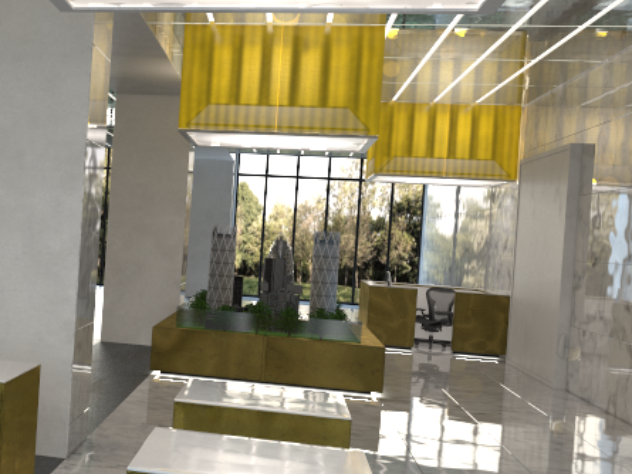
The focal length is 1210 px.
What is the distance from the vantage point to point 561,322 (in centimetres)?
2548

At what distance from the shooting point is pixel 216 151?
43.5 metres

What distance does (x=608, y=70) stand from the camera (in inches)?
943

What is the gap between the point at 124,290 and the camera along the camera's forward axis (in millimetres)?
26454

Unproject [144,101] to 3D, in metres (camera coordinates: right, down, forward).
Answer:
(-3.48, -2.91, 26.47)

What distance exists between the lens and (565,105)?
2721 cm

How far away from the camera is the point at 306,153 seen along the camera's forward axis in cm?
5108

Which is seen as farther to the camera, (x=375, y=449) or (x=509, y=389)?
(x=509, y=389)

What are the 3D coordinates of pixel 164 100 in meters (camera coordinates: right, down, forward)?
(-3.06, -2.92, 26.48)

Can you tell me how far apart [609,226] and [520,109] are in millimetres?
8953

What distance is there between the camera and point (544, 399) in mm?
23466

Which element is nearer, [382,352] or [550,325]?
[382,352]

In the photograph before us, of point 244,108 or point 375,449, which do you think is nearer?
point 375,449

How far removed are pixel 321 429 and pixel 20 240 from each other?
14.6ft

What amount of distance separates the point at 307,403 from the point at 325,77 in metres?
11.1

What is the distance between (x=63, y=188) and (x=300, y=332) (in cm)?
916

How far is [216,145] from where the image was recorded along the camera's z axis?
23.8 metres

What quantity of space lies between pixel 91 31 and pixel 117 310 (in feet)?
47.1

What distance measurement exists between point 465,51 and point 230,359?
22.6 ft

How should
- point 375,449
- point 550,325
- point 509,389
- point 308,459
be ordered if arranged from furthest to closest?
point 550,325
point 509,389
point 375,449
point 308,459

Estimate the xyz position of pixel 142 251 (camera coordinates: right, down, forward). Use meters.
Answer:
(-3.51, 0.32, 26.45)

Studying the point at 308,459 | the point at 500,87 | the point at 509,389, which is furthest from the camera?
the point at 500,87

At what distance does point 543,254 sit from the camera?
27.4 meters
